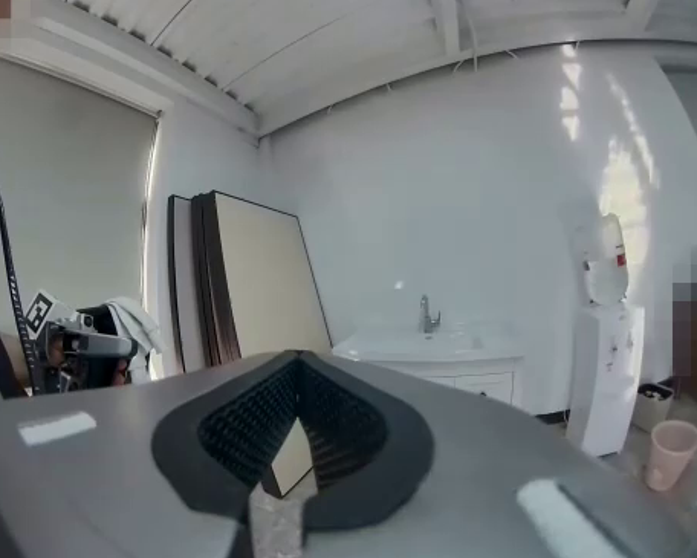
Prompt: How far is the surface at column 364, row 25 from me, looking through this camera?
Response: About 108 cm from the camera.

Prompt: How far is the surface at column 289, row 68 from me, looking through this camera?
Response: About 139 cm from the camera.

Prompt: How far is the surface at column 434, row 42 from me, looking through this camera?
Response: About 125 cm from the camera.

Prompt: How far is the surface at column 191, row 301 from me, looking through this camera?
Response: About 122 cm from the camera.

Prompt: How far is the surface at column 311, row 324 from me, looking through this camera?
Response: About 173 cm from the camera.

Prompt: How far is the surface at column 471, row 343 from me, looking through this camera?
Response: About 140 cm from the camera.

